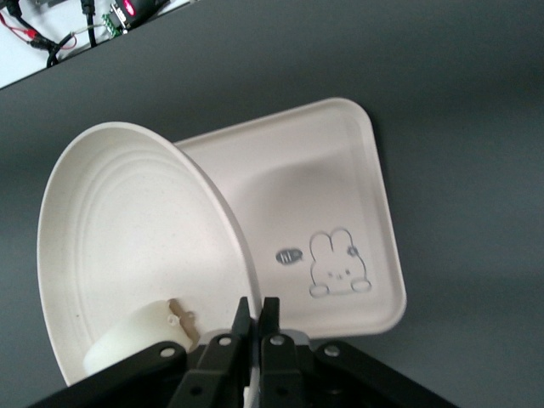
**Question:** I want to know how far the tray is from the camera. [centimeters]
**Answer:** about 32.1 cm

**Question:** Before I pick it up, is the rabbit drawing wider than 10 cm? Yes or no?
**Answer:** no

